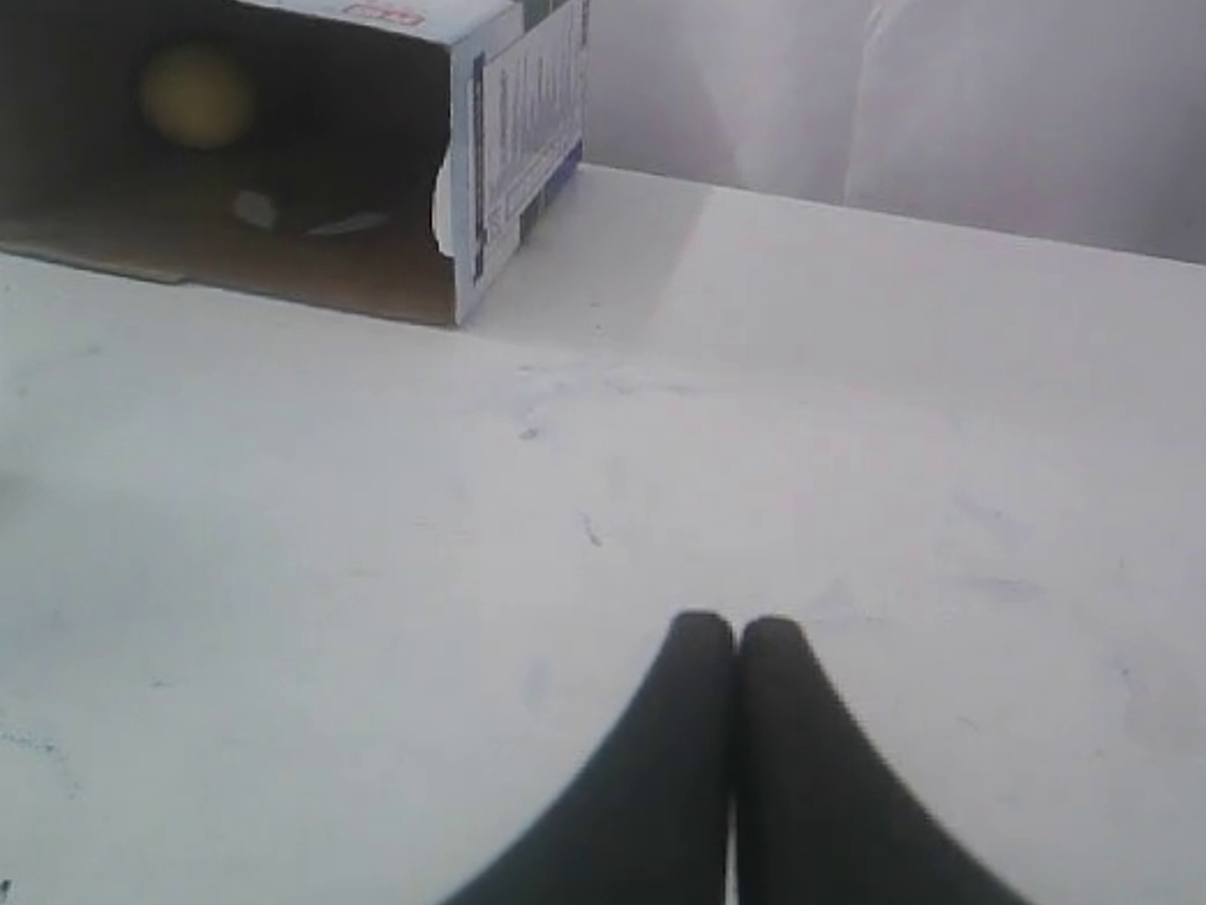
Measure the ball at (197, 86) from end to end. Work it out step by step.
Real size ≈ 5.8 cm
Endpoints: (197, 42), (197, 148)
Apparent size = 148 − 42 = 106 px
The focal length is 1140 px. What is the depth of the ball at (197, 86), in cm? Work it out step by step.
Distance = focal length × real size ÷ apparent size = 1140 × 5.8 ÷ 106 = 62.4 cm
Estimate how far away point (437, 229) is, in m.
0.499
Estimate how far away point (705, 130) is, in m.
0.789
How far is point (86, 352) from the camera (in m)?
0.476
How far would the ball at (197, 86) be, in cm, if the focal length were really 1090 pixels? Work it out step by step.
Distance = focal length × real size ÷ apparent size = 1090 × 5.8 ÷ 106 = 59.6 cm
